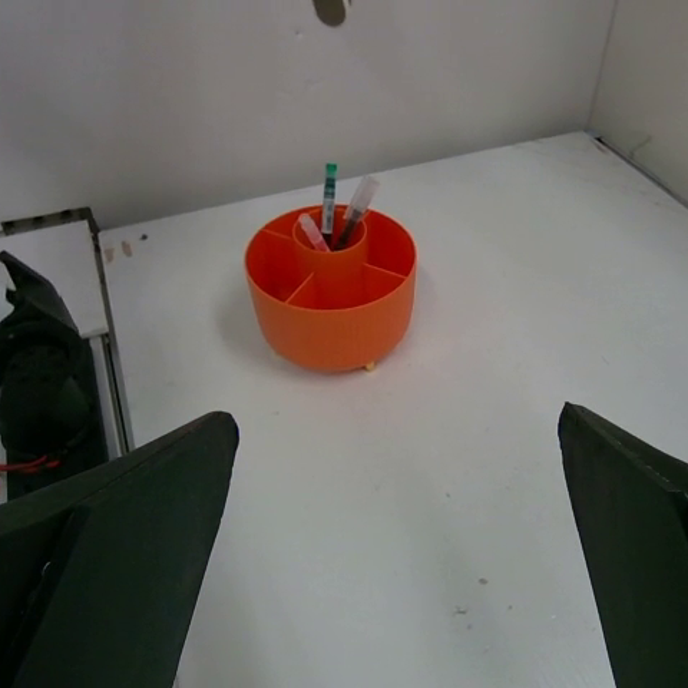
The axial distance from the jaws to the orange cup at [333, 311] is 22 cm.
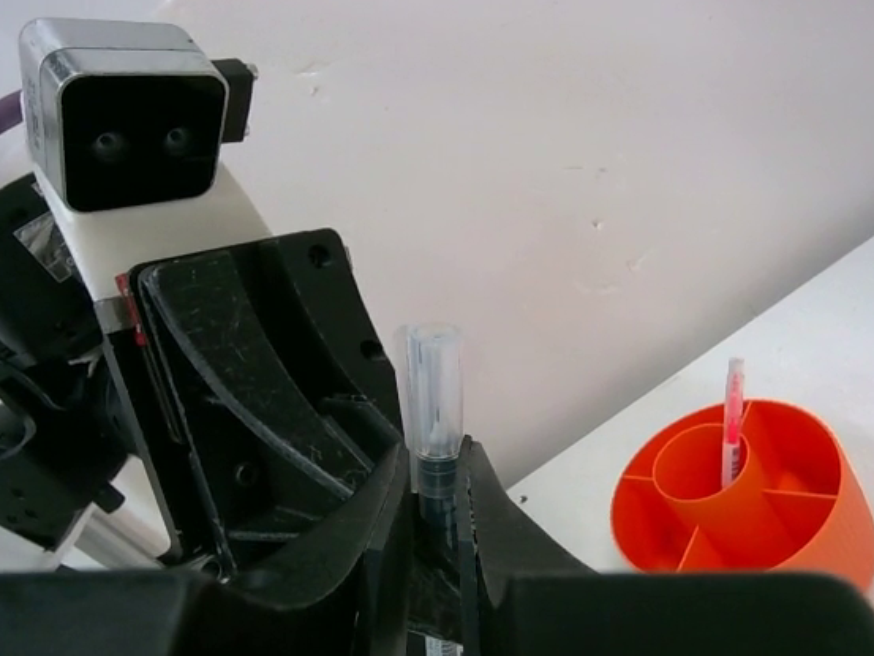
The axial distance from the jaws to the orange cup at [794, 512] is 9 cm.
